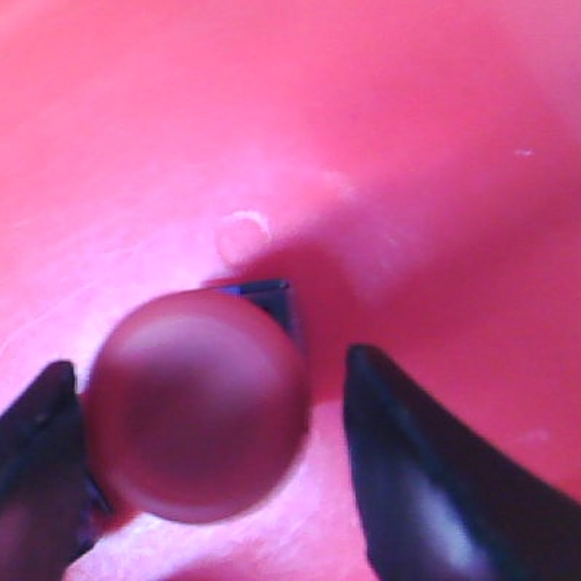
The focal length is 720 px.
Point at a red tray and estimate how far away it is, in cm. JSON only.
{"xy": [35, 98], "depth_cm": 21.2}
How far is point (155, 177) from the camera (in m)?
0.20
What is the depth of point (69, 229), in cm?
20.7
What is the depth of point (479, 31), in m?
0.19
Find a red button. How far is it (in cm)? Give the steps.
Location: (202, 407)
Edge pixels: (181, 293), (213, 521)
Apparent size = sqrt((213 - 181)^2 + (521 - 293)^2) = 230 px
Real size: about 3.6 cm
Depth = focal length * real size / apparent size = 720 * 3.6 / 230 = 11.3 cm
